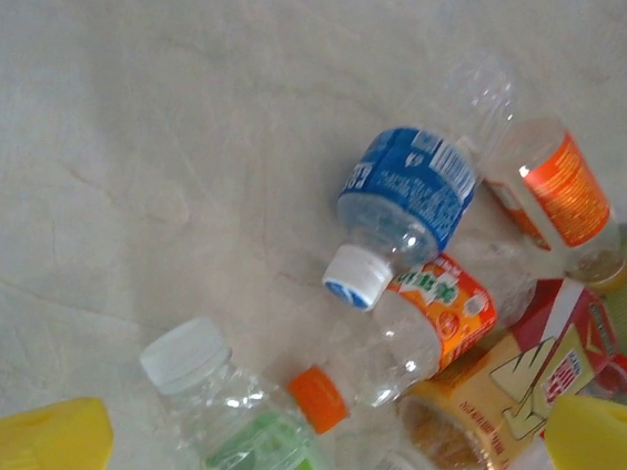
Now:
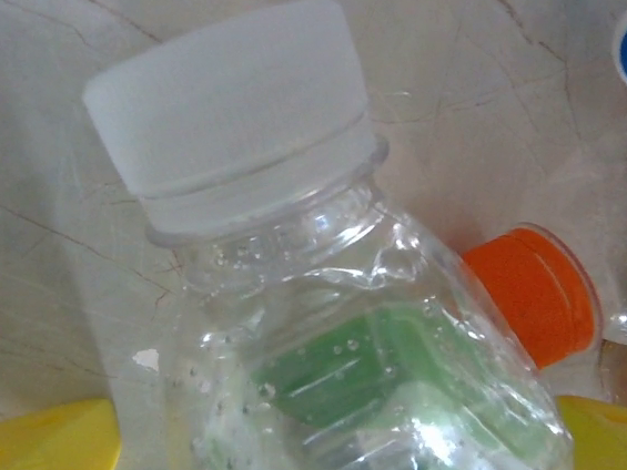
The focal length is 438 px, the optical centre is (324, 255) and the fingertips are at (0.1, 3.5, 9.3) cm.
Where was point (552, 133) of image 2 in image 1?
[323, 318]
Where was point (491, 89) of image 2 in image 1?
[289, 308]
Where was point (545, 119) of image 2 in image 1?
[318, 313]
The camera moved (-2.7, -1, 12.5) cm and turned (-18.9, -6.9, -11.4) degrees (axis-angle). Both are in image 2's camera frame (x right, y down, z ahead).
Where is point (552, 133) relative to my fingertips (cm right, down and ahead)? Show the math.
In image 1: (323, 318)
Lens distortion: small
Without the rotation = (323, 318) rotated by (18.9, 6.9, 11.4) degrees = (378, 177)
Shift in x = 378 - 552 = -174 px
Pixels from centre = 378 - 324 = 54 px
Depth = (focal length * move right - pixels from centre * move ahead) / shift = (438 * (-2.7) - 54 * 12.5) / (-174) = (-1182.6 - 675) / (-174) = -1857.6 / (-174) = 10.7 cm
Right of the camera = (x - centre x) * depth / focal length = (552 - 324) * 10.7 / 438 = 5.6 cm
Down from the camera = (y - centre y) * depth / focal length = (133 - 255) * 10.7 / 438 = -3.0 cm
Offset = (right, down, depth) - fingertips = (5.6, -3.0, 10.7) - (0.1, 3.5, 9.3) = (5.5, -6.5, 1.4) cm
Would the fingertips close on that exact spot? no
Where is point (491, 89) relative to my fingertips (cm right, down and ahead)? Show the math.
In image 1: (289, 308)
Lens distortion: small
Without the rotation = (289, 308) rotated by (18.9, 6.9, 11.4) degrees = (347, 160)
Shift in x = 347 - 491 = -144 px
Pixels from centre = 347 - 324 = 23 px
Depth = (focal length * move right - pixels from centre * move ahead) / shift = (438 * (-2.7) - 23 * 12.5) / (-144) = (-1182.6 - 287.5) / (-144) = -1470.1 / (-144) = 10.2 cm
Right of the camera = (x - centre x) * depth / focal length = (491 - 324) * 10.2 / 438 = 3.9 cm
Down from the camera = (y - centre y) * depth / focal length = (89 - 255) * 10.2 / 438 = -3.9 cm
Offset = (right, down, depth) - fingertips = (3.9, -3.9, 10.2) - (0.1, 3.5, 9.3) = (3.8, -7.4, 0.9) cm
Would the fingertips close on that exact spot? no
